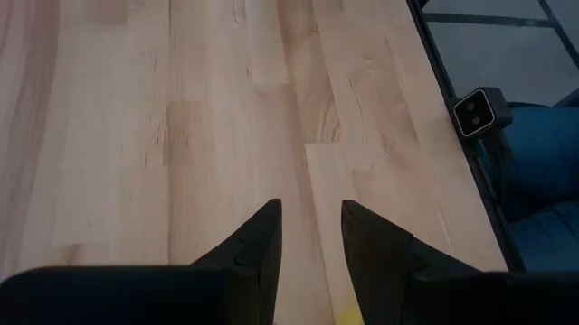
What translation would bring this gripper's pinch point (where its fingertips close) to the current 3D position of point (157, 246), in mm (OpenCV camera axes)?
(-128, 53, 147)

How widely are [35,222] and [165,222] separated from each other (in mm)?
104

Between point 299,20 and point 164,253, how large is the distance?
0.321 m

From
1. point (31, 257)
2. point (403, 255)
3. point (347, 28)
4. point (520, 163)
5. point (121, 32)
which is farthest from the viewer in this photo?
point (520, 163)

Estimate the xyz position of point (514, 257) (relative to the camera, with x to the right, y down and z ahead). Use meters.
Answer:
(0.242, 0.100, 0.314)

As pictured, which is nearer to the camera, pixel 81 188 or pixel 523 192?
pixel 81 188

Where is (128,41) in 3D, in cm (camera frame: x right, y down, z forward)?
(-18.4, -14.0, 32.6)

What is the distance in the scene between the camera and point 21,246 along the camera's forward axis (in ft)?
0.781

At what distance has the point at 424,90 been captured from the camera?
0.377 metres

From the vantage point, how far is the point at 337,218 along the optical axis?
295 millimetres

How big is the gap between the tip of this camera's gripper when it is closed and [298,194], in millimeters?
187

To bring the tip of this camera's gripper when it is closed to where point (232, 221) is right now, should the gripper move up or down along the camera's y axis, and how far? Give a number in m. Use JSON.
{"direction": "down", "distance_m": 0.034}

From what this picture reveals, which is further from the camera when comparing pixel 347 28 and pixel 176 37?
pixel 347 28

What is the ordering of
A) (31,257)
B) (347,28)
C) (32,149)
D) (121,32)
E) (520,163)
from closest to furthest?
(31,257) → (32,149) → (121,32) → (347,28) → (520,163)

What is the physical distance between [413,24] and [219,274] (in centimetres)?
47.8

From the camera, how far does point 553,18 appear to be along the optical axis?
183.0cm

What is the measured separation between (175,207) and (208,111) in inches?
4.20

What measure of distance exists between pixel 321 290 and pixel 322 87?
224mm

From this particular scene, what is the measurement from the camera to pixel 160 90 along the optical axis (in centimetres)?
31.1

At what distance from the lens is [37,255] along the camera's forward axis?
0.780 feet

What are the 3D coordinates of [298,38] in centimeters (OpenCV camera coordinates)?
(1.0, -16.2, 37.1)

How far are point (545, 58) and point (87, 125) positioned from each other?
222.3 cm

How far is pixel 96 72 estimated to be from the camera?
1.004ft

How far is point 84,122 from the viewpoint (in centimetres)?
28.5

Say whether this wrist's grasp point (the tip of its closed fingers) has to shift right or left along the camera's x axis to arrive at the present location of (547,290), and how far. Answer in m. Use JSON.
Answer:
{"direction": "right", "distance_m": 0.023}

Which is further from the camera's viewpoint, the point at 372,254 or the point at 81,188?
the point at 81,188

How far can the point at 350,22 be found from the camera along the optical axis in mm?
398
